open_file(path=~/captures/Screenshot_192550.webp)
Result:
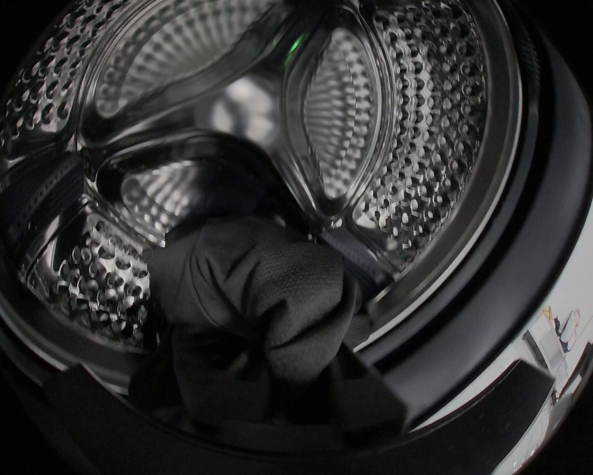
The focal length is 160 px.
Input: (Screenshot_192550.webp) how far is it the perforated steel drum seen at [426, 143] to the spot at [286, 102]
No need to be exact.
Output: 20 centimetres
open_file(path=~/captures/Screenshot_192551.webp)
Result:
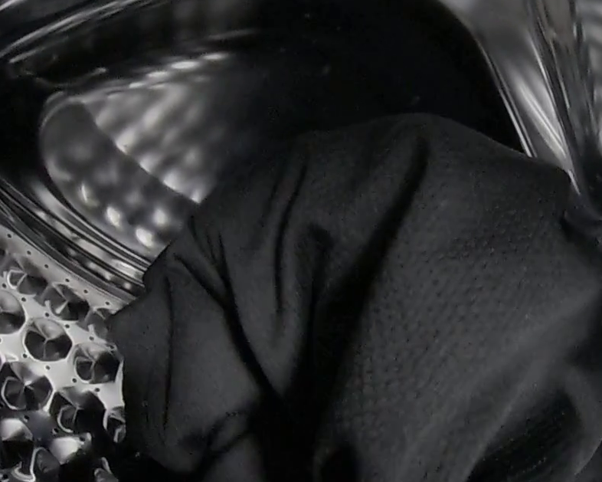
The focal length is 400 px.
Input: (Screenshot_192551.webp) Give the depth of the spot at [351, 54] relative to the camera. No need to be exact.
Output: 17 centimetres
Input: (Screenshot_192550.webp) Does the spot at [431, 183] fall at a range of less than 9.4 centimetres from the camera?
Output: no
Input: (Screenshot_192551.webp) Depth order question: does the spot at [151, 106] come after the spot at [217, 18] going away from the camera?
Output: yes
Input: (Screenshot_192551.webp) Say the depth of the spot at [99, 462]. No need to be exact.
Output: 16 centimetres
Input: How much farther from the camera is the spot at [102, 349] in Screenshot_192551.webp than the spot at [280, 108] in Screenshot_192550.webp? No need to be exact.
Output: 5 centimetres
